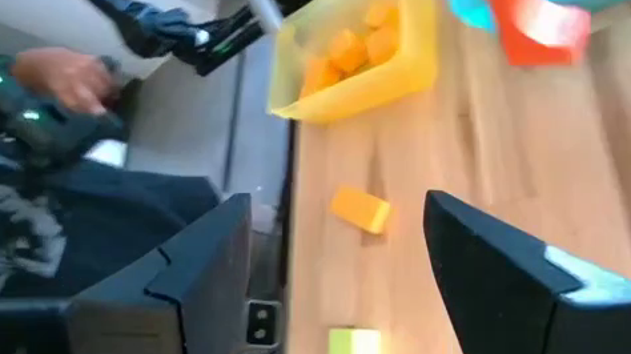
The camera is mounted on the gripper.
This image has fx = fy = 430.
To center the yellow-green cube @ (x=353, y=342) on the gripper's axis, what sideways and vertical motion is required? (in inches)
It needs 1.3 in to the right and 9.0 in down.
In this picture, the orange block @ (x=360, y=208) is left of the gripper or right?
Going by the photo, right.
Is the orange cube @ (x=348, y=49) left or right of the robot hand?
Right, that's it.
